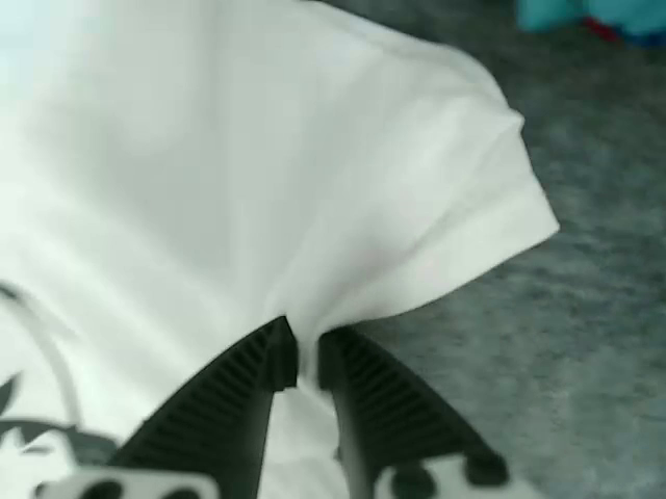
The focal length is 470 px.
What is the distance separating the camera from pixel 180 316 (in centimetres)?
15.7

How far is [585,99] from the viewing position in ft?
0.456

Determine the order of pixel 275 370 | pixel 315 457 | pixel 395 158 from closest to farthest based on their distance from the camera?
1. pixel 275 370
2. pixel 395 158
3. pixel 315 457

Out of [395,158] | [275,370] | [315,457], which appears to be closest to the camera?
[275,370]

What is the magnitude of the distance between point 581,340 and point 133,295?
14.6 centimetres

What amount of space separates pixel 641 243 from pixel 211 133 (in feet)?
0.447

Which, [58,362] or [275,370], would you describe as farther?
[58,362]

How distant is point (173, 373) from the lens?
0.159m

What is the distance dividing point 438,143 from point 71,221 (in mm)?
122

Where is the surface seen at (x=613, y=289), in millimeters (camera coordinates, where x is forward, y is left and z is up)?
(146, -87, -12)

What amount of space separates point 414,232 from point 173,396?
0.261ft

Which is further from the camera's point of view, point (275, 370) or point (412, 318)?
point (412, 318)

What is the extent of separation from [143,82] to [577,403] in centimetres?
17.3

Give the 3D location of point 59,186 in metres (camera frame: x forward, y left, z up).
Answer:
(0.157, 0.090, 0.021)

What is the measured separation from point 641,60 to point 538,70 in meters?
0.028

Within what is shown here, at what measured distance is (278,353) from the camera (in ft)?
0.384

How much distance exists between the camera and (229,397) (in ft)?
0.327

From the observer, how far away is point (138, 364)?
0.160 metres

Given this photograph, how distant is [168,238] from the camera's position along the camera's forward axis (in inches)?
6.09

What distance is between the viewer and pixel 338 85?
5.49 inches

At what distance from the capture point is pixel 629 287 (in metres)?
0.145

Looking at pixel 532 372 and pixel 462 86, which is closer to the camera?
pixel 462 86

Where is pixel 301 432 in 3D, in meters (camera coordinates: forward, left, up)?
(0.155, 0.010, -0.060)
